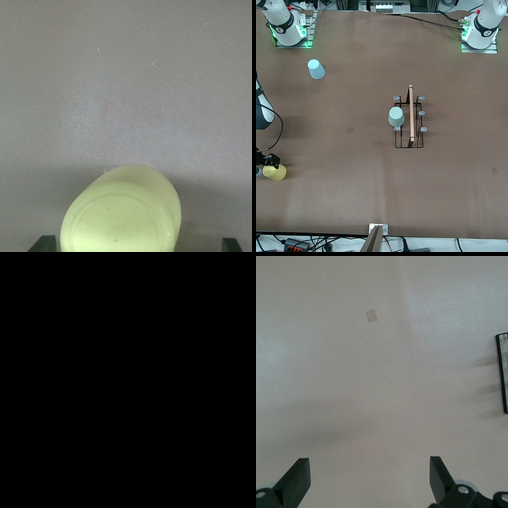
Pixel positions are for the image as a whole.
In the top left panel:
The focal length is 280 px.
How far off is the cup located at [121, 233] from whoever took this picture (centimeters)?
13.1 cm
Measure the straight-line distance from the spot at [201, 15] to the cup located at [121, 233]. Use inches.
7.2 in
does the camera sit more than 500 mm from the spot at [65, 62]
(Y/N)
N
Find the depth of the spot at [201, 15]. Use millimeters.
229 mm
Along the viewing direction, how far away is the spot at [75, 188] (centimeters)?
22.1 cm
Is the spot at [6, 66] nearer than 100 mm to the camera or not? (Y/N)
N
